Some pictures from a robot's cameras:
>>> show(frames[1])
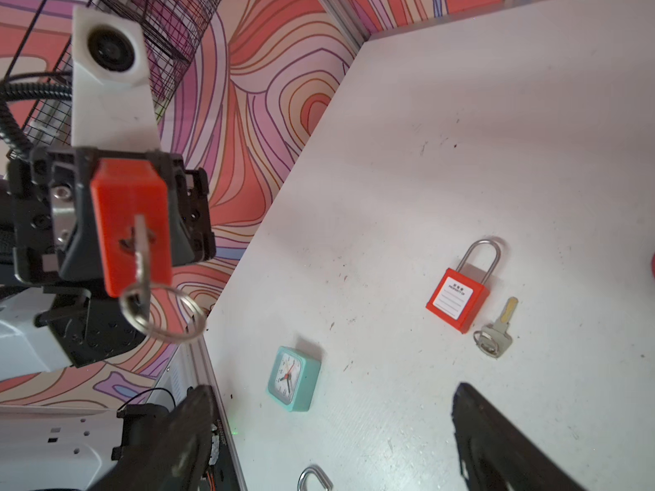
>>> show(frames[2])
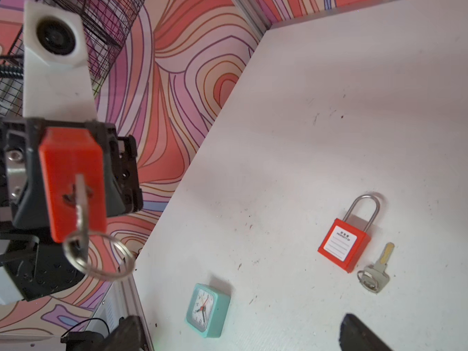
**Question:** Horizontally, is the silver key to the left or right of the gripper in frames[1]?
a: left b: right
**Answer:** b

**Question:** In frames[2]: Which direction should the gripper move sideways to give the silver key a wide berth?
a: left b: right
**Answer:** a

